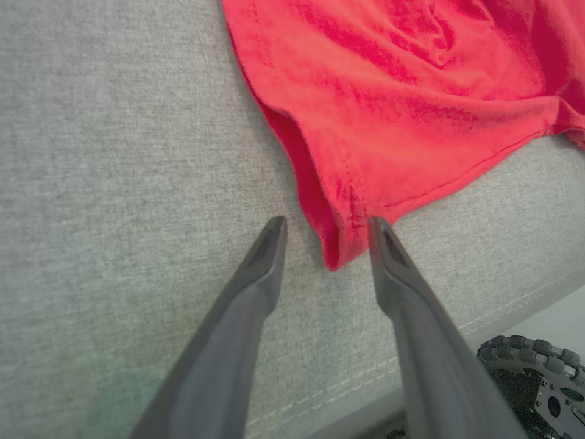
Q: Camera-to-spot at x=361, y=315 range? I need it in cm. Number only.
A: 11.7
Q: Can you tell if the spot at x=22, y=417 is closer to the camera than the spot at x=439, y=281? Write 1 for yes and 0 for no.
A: 1
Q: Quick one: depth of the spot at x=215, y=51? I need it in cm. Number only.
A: 11.7
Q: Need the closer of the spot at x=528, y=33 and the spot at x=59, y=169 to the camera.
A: spot at x=59, y=169
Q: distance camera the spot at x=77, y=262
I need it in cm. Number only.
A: 8.9
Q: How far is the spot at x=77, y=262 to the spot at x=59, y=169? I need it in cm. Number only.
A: 2.8
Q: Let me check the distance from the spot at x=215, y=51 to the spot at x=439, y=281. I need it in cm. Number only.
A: 13.7
